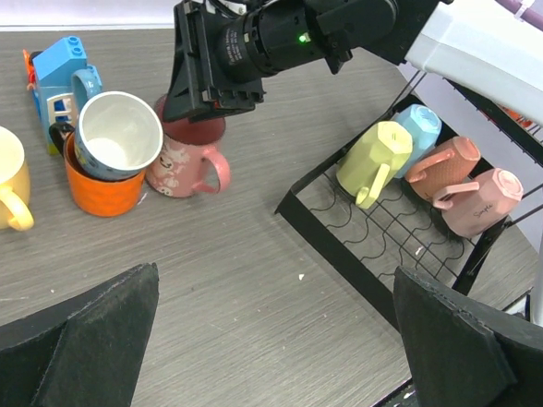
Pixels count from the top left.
**Question:** If you scatter-plot the objects' pixel coordinates on matplotlib's default y-up axes without inverting them, which of the toy house or the orange cup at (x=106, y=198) is plotted higher?
**Answer:** the orange cup

**Question:** If the left and right halves of the photo were swapped, would the orange cup end up in the left half?
**Answer:** no

